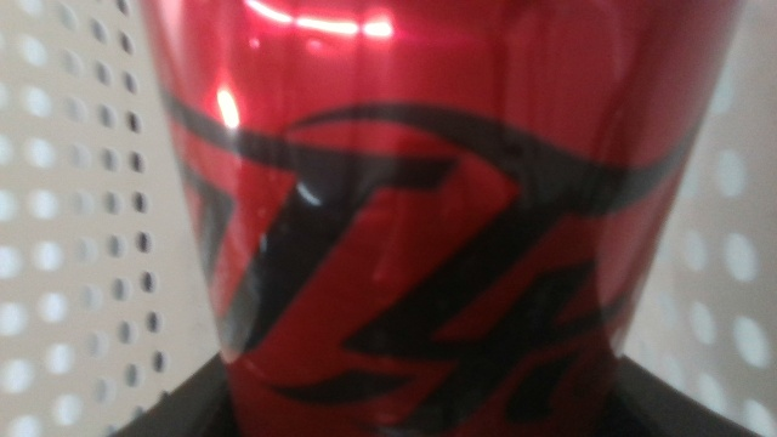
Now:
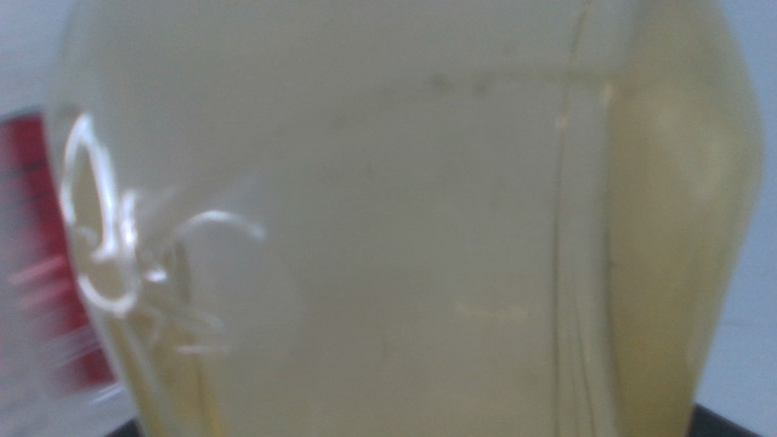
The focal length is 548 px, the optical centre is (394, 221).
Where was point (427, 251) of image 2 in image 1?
out of view
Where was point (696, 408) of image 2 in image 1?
on the gripper
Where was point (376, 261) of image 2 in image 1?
out of view
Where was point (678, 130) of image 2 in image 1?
out of view
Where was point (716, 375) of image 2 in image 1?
out of view
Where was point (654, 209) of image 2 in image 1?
out of view
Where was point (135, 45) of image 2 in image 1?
out of view
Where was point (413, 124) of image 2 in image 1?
out of view
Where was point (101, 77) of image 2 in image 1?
out of view
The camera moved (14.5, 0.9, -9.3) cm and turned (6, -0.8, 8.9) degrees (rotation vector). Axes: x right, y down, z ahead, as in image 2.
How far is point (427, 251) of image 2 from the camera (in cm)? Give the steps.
Same point in image 1: out of view, so can't triangulate
Depth by eye ≈ 26.0 cm
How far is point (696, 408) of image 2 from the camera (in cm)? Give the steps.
Same point in image 1: it moves with the camera, so can't triangulate
Depth by eye ≈ 7.7 cm
